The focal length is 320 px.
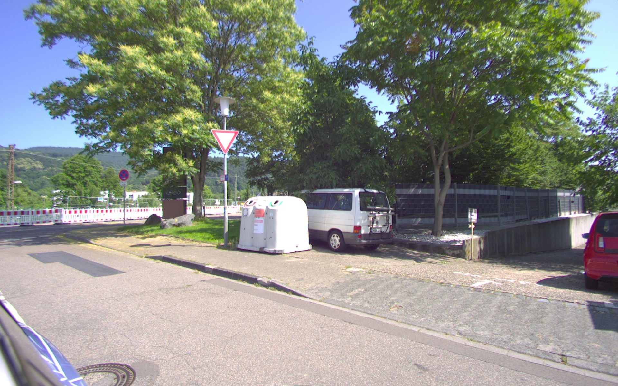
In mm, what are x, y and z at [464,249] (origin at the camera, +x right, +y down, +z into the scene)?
(5236, 1830, 10471)

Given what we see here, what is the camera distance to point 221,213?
4396cm

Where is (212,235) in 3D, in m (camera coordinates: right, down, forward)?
(-3.32, 1.56, 11.71)

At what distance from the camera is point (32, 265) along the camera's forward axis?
26.0 feet

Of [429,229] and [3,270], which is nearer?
[3,270]

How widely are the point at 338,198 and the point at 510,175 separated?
1938 centimetres

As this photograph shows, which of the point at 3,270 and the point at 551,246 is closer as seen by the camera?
the point at 3,270

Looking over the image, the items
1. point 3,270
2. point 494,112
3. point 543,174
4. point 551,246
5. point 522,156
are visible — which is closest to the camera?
point 3,270

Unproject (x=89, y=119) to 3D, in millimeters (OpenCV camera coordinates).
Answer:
(-10518, -3439, 15773)

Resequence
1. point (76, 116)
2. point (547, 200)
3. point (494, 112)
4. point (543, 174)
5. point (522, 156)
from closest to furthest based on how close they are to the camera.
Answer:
1. point (494, 112)
2. point (76, 116)
3. point (547, 200)
4. point (522, 156)
5. point (543, 174)

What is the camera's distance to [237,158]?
18.7m

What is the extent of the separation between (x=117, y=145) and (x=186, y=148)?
381cm

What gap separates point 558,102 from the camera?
9420 millimetres

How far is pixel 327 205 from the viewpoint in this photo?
981cm

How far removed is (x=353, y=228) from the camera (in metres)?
8.91

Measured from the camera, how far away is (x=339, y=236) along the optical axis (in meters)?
9.28

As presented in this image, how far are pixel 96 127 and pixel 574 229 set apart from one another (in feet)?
100

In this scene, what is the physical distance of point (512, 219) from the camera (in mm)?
15653

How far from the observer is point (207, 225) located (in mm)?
15798

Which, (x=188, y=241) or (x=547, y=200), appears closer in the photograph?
(x=188, y=241)

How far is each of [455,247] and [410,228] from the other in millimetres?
2513

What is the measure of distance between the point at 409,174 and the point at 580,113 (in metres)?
11.0

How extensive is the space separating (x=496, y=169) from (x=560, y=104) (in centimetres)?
1675
